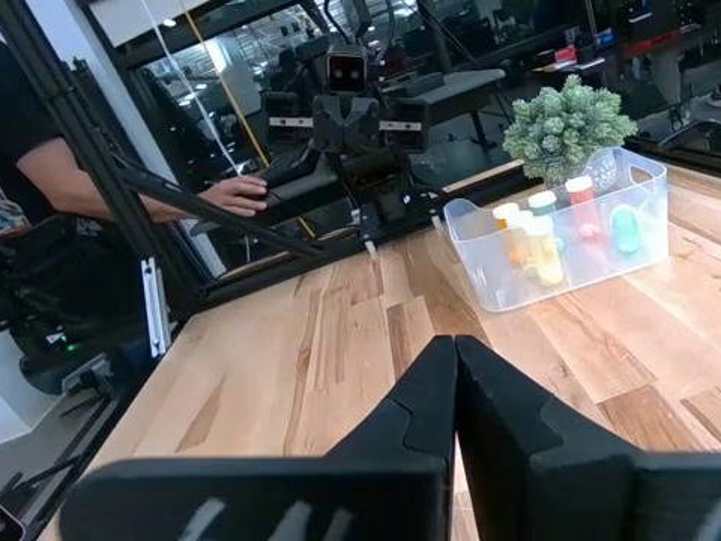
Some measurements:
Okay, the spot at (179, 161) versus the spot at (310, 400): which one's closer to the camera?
spot at (310, 400)
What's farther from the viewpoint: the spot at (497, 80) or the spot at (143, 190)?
spot at (497, 80)
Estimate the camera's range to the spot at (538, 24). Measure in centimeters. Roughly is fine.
317
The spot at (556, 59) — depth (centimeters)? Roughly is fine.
257
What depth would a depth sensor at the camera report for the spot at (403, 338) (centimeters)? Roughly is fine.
47
